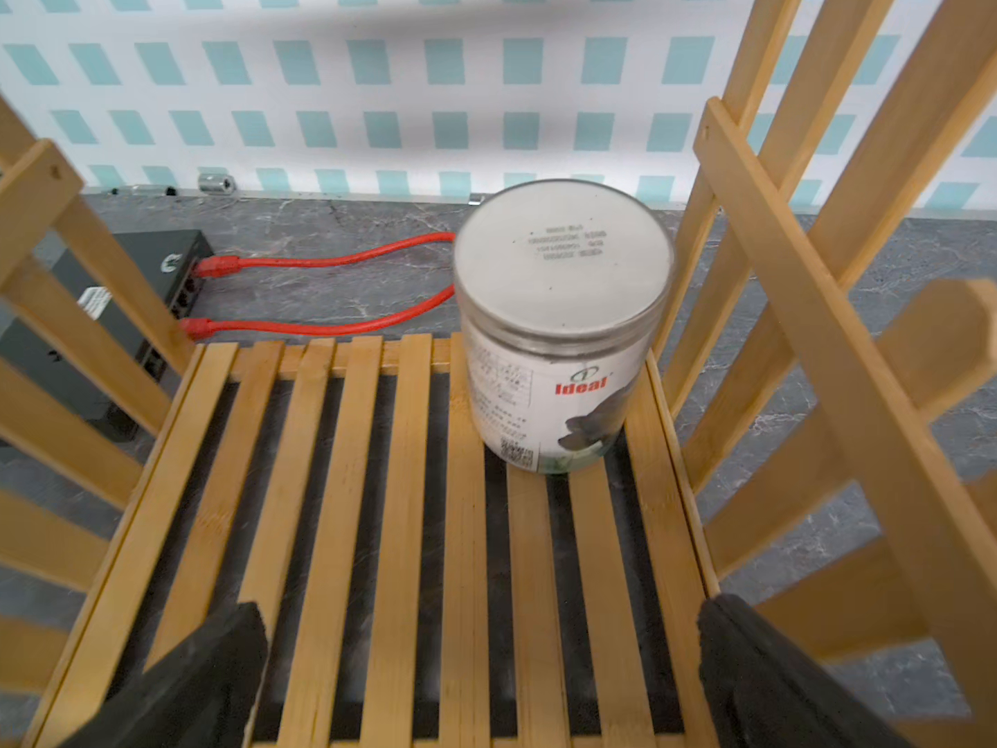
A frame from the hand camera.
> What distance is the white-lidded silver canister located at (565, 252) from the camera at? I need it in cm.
18.5 centimeters, roughly.
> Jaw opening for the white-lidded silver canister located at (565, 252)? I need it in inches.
That'd be about 3.0 inches.
